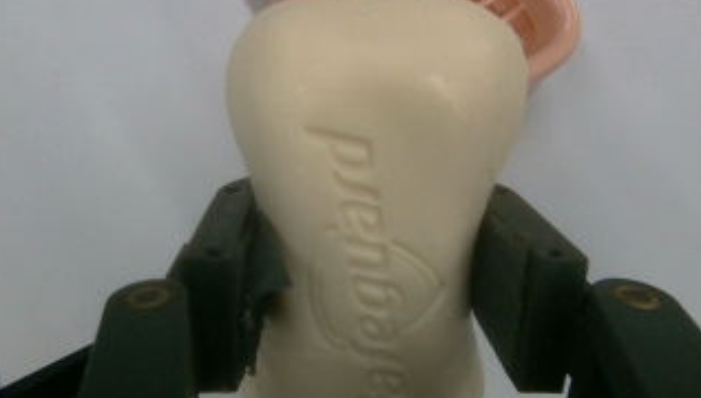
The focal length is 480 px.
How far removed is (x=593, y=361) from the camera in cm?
7.0

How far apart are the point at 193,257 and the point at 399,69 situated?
0.042 meters

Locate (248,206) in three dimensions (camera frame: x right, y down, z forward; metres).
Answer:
(-0.019, 0.001, 0.088)

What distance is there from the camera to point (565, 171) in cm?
19.8

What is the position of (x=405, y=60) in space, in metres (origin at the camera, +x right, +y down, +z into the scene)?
(0.008, -0.021, 0.074)

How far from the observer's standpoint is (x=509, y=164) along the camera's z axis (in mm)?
196

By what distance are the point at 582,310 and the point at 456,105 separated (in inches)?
1.41

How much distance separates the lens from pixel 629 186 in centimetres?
20.1

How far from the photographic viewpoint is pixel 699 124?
0.684 feet

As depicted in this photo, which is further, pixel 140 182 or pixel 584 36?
pixel 584 36

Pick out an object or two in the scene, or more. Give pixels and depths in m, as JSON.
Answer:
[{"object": "soap bar", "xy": [379, 189], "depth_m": 0.078}]

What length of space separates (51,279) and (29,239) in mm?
17

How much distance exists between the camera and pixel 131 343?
5.7cm

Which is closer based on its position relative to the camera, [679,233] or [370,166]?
[370,166]

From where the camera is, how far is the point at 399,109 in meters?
0.074

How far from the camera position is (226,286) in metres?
0.070

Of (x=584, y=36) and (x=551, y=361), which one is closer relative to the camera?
(x=551, y=361)

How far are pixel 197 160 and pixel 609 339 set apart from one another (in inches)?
5.95
